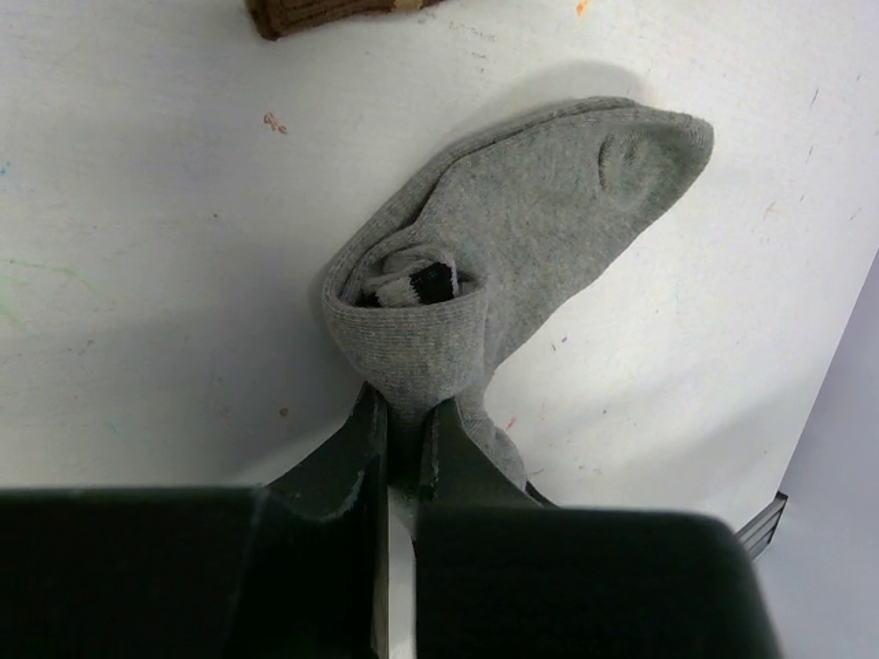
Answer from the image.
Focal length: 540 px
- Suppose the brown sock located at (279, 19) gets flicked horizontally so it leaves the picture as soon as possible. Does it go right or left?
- left
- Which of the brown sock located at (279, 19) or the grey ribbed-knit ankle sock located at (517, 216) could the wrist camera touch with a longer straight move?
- the grey ribbed-knit ankle sock
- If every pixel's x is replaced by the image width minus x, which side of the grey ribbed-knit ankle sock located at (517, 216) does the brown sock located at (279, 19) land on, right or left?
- right
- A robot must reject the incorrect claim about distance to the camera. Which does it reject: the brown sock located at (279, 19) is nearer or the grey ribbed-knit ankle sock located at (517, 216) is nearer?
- the grey ribbed-knit ankle sock is nearer
